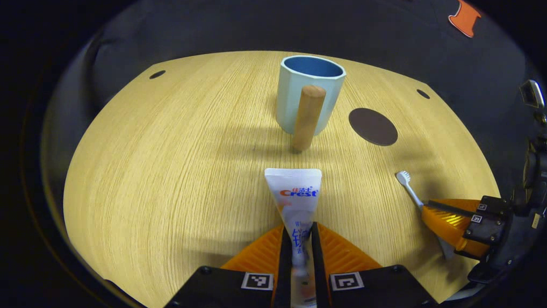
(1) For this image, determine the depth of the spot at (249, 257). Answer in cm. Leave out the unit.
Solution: 9.4
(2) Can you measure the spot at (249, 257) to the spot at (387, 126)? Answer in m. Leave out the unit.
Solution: 0.326
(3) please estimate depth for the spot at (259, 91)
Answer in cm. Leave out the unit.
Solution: 33.5
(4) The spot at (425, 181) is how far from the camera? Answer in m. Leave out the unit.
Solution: 0.201
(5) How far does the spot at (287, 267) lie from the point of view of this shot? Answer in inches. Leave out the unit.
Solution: 3.2
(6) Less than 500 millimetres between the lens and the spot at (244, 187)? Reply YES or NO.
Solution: YES
